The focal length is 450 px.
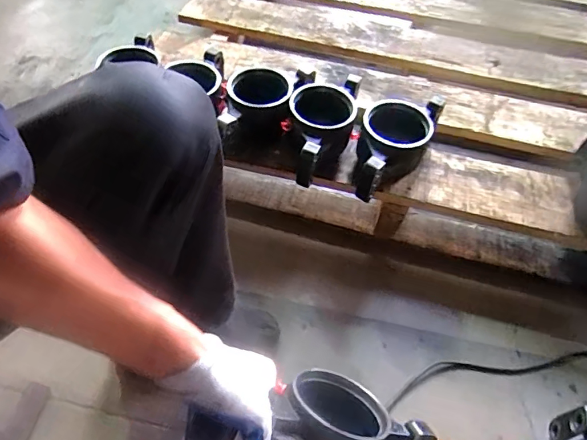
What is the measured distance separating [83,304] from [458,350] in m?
0.63

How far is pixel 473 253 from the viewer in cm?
86.7

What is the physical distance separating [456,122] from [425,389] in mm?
533

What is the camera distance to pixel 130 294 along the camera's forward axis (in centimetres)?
37.0

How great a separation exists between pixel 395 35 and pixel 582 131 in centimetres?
48.2

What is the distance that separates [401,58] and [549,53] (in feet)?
1.29

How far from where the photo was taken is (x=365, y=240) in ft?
2.87

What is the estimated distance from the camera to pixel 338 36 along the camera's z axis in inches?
43.94

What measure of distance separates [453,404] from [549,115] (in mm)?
636

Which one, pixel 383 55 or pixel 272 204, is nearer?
pixel 272 204

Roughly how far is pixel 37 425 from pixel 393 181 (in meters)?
0.68

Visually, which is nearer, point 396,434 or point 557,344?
point 396,434

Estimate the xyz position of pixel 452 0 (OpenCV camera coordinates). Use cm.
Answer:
(44.8, -62.3, 131.1)

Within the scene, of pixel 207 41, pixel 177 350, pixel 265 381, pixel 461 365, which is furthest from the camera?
pixel 207 41

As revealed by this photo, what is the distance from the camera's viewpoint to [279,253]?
0.88m

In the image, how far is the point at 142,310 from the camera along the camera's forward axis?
1.199 feet

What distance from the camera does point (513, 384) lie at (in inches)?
28.98

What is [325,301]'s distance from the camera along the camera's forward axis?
802mm

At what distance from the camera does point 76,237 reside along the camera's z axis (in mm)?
358

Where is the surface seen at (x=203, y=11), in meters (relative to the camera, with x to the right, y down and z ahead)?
(-0.226, -0.524, 1.129)

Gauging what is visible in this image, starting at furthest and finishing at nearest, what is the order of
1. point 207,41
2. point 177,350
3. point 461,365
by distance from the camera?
point 207,41, point 461,365, point 177,350

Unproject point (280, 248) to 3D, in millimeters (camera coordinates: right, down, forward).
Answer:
(-26, 55, 880)

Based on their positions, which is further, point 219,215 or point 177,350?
point 219,215
